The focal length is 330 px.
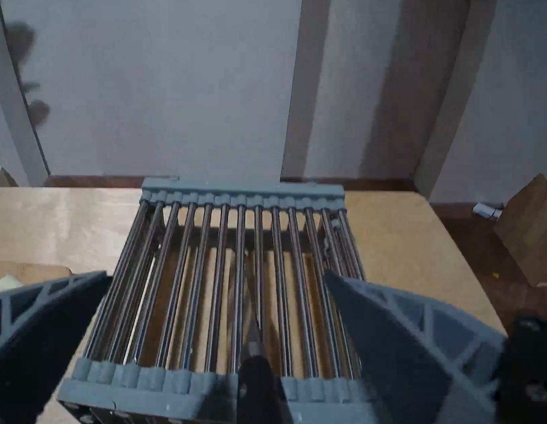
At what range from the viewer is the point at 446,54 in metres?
1.485

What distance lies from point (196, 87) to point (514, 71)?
4.563 ft

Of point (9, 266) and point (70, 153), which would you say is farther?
point (70, 153)

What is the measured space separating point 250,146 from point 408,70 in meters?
0.824

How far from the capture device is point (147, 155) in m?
1.653

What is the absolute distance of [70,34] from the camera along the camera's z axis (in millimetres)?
1215

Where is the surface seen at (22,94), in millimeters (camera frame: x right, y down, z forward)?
(-1224, -575, 1342)

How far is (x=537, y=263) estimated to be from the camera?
135.3cm

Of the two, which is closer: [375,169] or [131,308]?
[131,308]

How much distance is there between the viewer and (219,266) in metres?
0.277

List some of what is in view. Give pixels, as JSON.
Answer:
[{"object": "black-handled kitchen knife", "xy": [260, 411]}]

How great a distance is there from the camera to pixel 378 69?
1.507m

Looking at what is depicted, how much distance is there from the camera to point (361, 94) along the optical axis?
1576 mm

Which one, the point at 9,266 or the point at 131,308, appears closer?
the point at 131,308

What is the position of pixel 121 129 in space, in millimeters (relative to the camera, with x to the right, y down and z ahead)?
(-758, -414, 1539)

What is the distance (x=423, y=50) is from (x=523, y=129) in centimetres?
64.3

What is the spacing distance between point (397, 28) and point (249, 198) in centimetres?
143.5

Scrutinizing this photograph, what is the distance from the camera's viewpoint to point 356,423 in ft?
0.634
